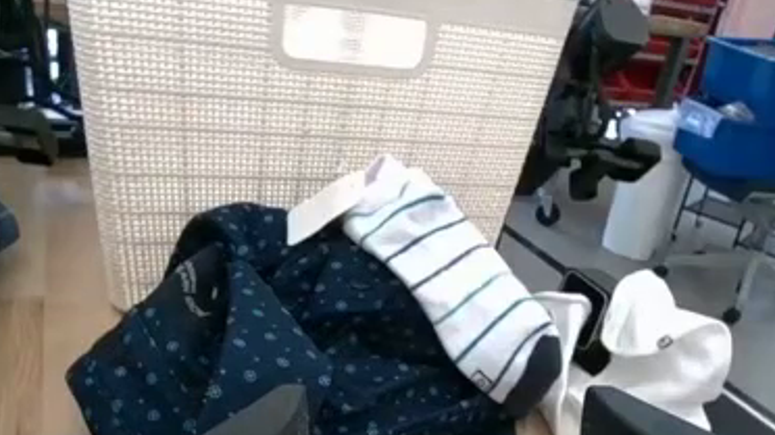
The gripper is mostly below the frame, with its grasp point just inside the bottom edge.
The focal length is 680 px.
gripper approach offset of the navy dotted garment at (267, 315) - 8 in
the navy dotted garment left-right relation to gripper - left
